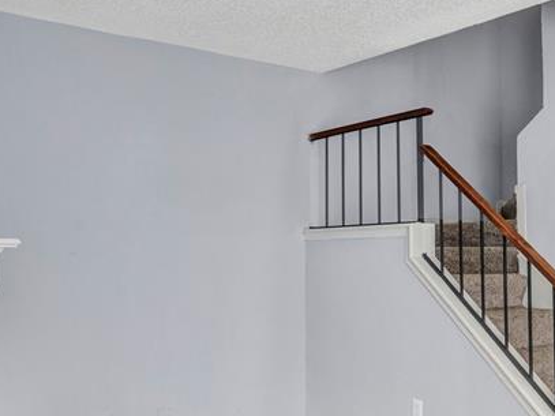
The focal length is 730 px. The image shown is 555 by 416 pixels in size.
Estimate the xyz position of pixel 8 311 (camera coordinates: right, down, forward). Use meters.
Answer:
(-1.40, 0.54, 3.72)

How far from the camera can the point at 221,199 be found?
463 cm

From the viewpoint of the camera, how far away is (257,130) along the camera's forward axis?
15.9 ft

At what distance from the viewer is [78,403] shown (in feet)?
12.8

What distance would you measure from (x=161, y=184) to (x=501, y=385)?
2.20 metres

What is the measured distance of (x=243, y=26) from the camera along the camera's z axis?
13.6 feet

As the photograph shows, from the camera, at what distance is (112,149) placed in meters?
4.17

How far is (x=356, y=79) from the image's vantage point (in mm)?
5495

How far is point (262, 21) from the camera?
4.06 m

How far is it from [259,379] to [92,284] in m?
1.33

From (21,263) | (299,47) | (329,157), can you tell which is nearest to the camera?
(21,263)

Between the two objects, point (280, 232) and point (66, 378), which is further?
point (280, 232)

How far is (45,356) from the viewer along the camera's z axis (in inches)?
151

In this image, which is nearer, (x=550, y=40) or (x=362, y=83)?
(x=550, y=40)

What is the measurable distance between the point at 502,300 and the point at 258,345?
1.55 metres

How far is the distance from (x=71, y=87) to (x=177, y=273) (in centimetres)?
122

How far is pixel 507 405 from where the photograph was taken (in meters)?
3.51

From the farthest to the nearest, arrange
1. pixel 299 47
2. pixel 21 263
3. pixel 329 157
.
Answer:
pixel 329 157, pixel 299 47, pixel 21 263

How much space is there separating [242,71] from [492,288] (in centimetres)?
207

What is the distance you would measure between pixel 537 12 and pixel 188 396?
12.1 feet

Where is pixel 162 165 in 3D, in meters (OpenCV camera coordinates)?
(-0.68, -0.24, 4.37)

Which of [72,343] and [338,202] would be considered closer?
[72,343]

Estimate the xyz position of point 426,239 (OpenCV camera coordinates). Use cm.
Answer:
(82, 18, 411)
